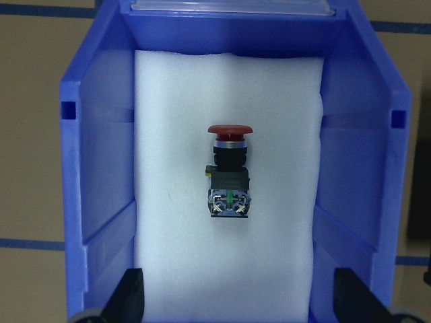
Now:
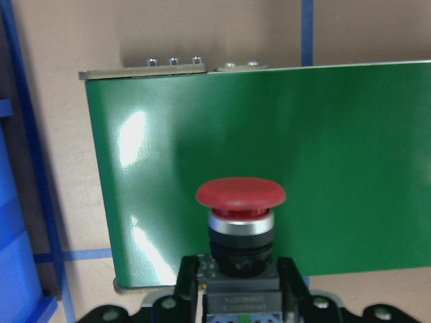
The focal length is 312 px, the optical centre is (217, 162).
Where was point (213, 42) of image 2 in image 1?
out of view
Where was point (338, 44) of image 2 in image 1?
out of view
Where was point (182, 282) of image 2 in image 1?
on the gripper
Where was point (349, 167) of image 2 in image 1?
out of view
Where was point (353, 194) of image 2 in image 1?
out of view
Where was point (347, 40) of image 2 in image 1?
out of view
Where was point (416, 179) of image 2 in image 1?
out of view
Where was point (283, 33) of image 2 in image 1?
out of view
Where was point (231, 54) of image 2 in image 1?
out of view
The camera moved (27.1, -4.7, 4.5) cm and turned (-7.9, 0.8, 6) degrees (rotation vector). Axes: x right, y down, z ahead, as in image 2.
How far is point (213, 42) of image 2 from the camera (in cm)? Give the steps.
Same point in image 1: out of view, so can't triangulate
Depth ≈ 25.8 cm
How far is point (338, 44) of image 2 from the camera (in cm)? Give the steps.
Same point in image 1: out of view, so can't triangulate
Depth ≈ 26.3 cm
